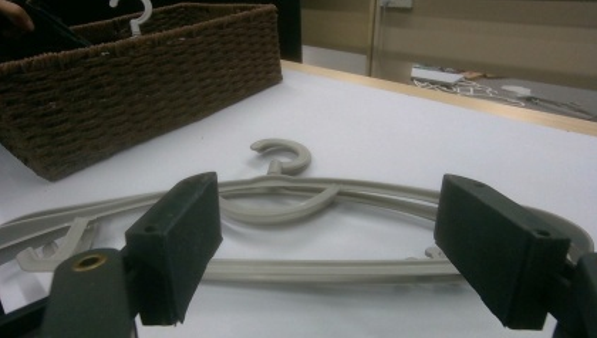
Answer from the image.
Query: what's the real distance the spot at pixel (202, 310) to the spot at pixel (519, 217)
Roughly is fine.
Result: About 19 centimeters.
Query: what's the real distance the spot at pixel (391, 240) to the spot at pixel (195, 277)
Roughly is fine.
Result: About 19 centimeters.
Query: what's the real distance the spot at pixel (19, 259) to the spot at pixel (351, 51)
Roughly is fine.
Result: About 190 centimeters.
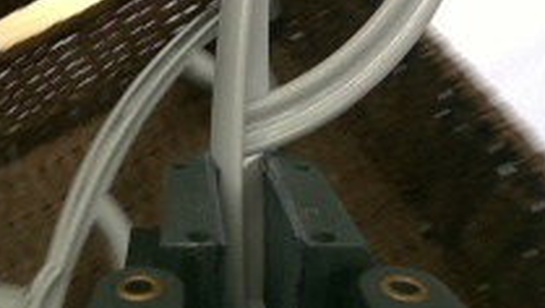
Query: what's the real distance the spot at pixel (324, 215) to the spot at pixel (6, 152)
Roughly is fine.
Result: About 30 centimeters.
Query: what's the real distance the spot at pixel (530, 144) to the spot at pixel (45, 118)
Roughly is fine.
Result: About 27 centimeters.
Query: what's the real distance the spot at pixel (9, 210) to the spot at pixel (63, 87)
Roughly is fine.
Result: About 8 centimeters.
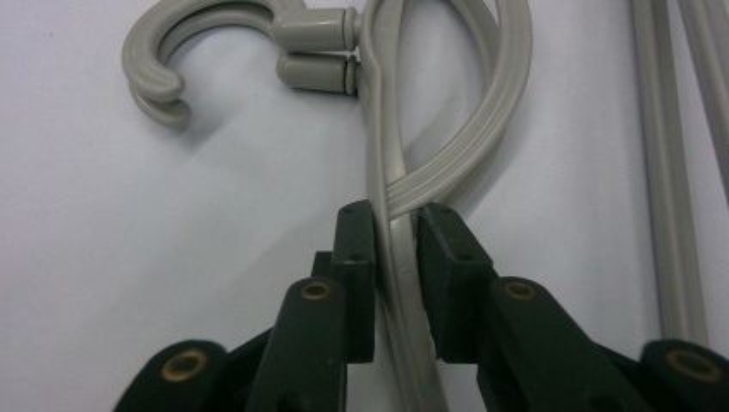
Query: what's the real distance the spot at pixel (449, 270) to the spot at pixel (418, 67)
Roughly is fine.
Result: About 10 centimeters.
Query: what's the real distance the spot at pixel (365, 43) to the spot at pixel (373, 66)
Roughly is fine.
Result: About 1 centimeter.
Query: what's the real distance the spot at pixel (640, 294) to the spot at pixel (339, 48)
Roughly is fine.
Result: About 13 centimeters.
